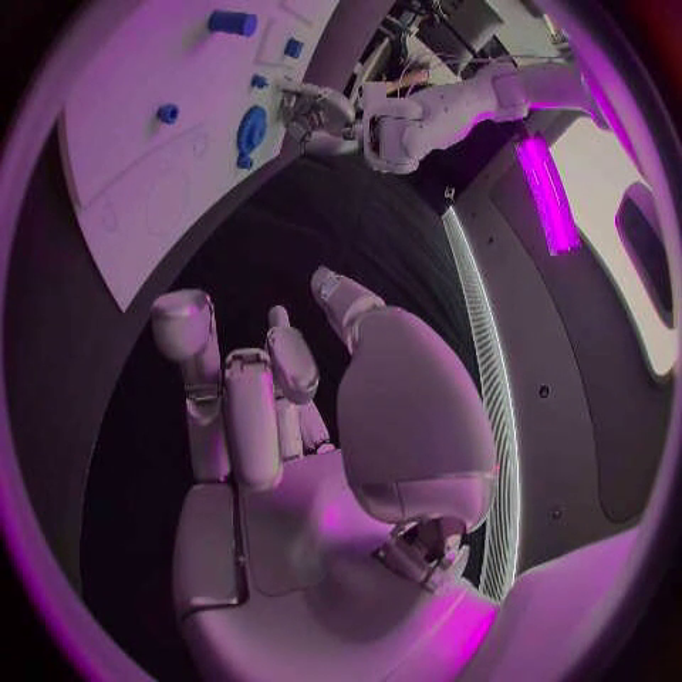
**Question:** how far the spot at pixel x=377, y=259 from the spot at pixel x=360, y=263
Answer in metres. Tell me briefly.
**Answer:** Best guess: 0.16 m.

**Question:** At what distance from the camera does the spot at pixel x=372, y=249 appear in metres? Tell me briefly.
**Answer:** 1.10 m from the camera.

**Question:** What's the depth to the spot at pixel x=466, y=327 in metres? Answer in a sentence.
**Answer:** The spot at pixel x=466, y=327 sits about 1.51 m away.

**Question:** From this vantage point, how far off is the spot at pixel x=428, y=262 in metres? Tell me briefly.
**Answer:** Close to 1.50 m.

